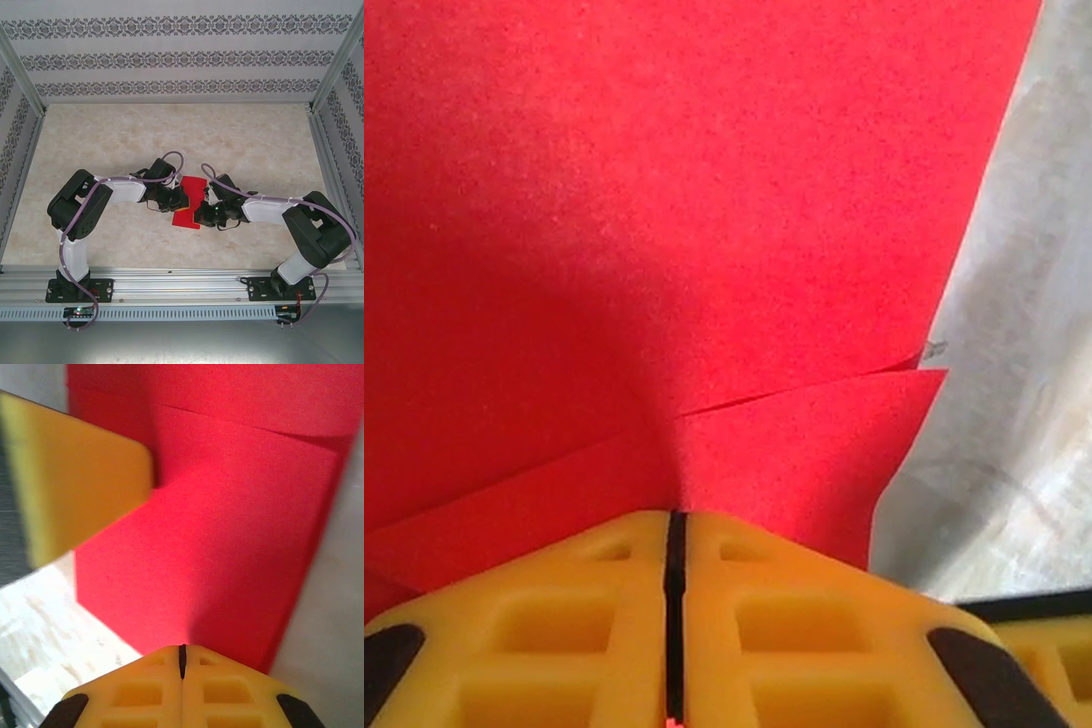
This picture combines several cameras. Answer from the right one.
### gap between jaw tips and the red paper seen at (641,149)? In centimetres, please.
5.1 centimetres

